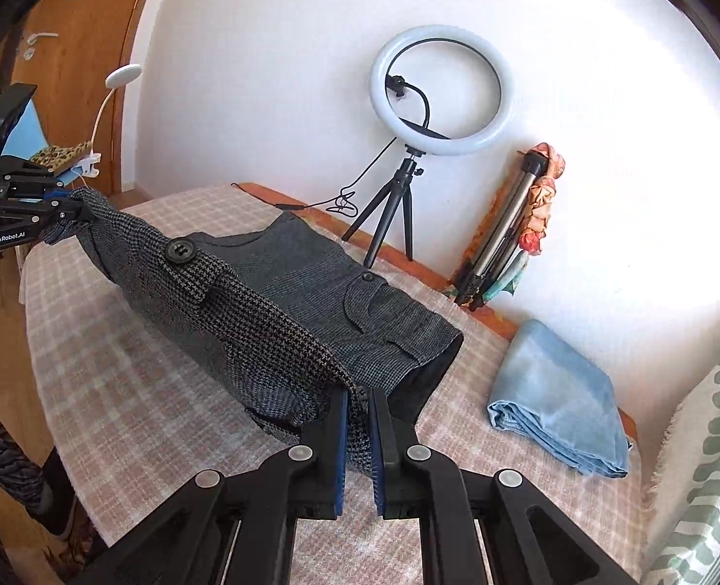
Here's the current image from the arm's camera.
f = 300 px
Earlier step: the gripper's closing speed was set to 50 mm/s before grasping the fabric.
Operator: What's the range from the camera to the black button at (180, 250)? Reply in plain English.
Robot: Estimated at 11.2 centimeters.
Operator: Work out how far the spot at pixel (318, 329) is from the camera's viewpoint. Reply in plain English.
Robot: Roughly 33.1 centimeters from the viewpoint.
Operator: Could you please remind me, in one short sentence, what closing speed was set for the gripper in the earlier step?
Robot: The gripper's closing speed was set to 50 mm/s.
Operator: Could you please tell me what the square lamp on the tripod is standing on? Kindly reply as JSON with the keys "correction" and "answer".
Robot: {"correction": "The lamp on the tripod is ring-shaped, not square.", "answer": "It is standing on the table."}
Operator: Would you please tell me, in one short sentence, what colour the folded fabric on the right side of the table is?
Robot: The folded fabric is light blue.
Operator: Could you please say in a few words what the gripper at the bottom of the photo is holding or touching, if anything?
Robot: A dark grey patterned garment
